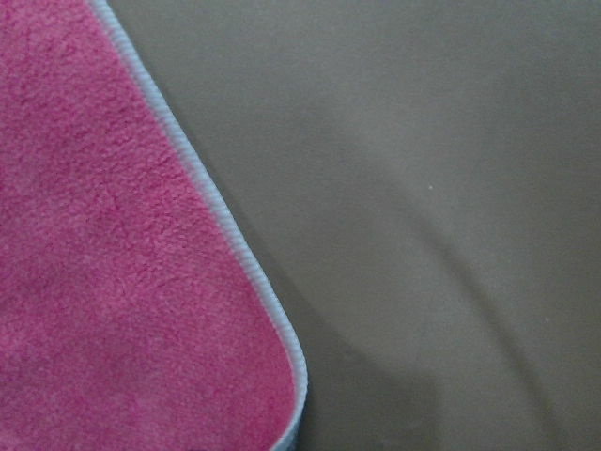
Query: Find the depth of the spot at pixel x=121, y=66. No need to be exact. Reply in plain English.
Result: The depth is 15 cm.
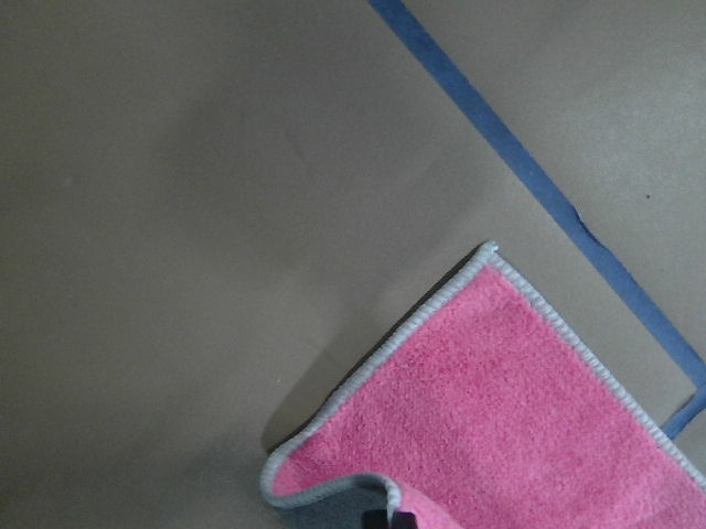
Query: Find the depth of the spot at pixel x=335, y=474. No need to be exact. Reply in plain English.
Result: The depth is 22 cm.
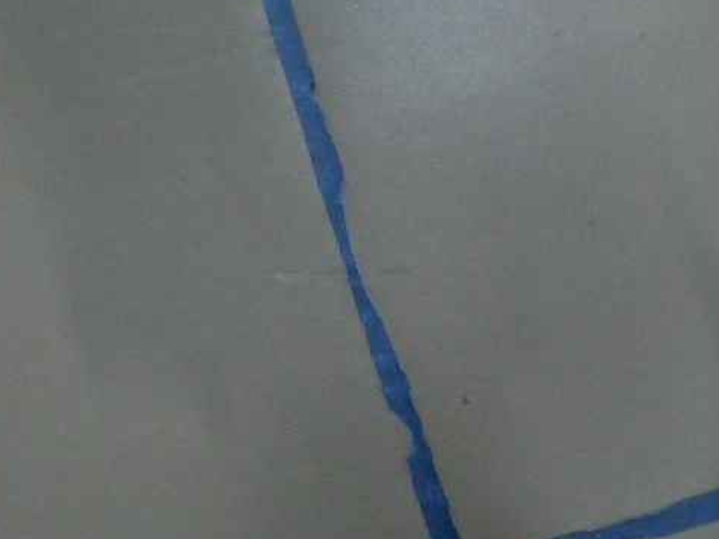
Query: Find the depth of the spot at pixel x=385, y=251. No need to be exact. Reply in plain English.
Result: The depth is 25 cm.
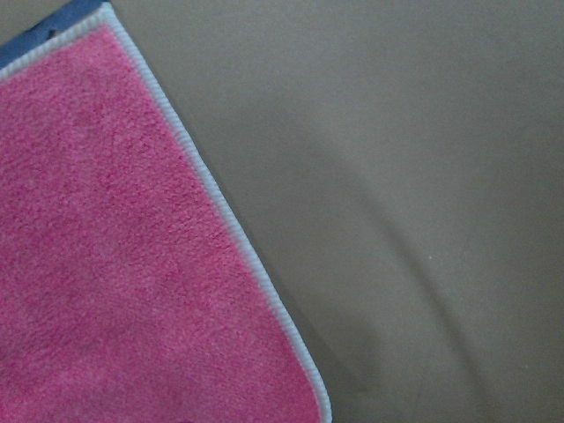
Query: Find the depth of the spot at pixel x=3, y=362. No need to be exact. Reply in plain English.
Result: The depth is 18 cm.
